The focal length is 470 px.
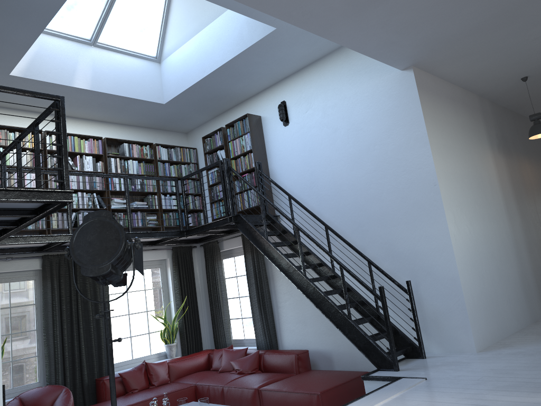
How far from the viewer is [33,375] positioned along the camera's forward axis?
624 centimetres

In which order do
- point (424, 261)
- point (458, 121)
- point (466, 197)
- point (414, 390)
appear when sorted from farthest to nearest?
point (458, 121) → point (466, 197) → point (424, 261) → point (414, 390)

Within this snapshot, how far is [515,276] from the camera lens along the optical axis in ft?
20.6

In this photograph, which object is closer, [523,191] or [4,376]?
[4,376]

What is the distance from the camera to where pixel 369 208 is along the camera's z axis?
19.5 ft

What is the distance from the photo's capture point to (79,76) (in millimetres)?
6477

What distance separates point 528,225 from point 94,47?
22.9ft

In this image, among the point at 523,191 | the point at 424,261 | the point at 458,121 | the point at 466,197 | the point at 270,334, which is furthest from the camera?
the point at 523,191

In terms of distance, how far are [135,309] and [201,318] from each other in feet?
3.94

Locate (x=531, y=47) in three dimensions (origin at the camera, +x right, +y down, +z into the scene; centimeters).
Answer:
(313, -164, 560)

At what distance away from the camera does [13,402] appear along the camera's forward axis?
5.63 m

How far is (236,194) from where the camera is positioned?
24.3 feet

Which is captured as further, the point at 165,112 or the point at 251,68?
the point at 165,112

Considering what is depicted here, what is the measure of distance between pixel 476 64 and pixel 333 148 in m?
2.08

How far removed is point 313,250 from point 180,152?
320 cm

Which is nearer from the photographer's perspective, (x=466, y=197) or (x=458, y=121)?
(x=466, y=197)

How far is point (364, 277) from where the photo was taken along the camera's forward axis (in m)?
5.96

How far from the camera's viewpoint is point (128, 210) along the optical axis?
21.7ft

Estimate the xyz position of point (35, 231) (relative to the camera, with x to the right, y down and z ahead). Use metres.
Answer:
(-3.20, 0.64, 6.38)

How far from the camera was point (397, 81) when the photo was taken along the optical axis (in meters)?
5.75

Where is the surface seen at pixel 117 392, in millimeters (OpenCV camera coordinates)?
(-2084, 2836, 6378)

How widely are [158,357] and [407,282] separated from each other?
4380 millimetres

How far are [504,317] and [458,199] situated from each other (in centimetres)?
156
